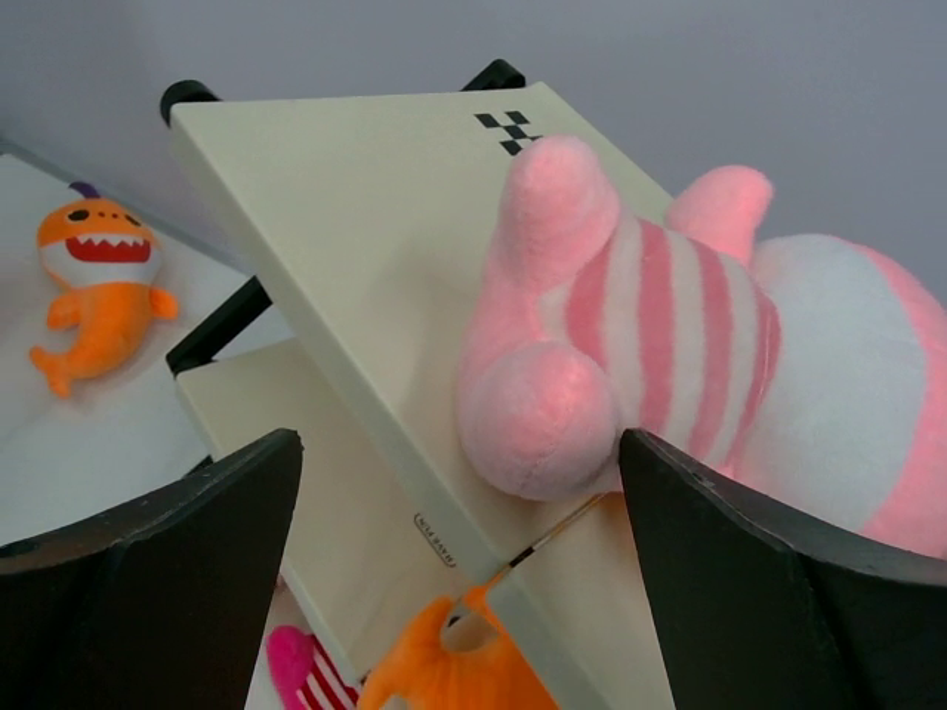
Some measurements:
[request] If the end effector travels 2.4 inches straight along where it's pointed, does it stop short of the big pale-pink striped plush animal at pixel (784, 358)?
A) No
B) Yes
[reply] A
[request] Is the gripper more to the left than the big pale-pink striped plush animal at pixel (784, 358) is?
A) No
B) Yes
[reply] B
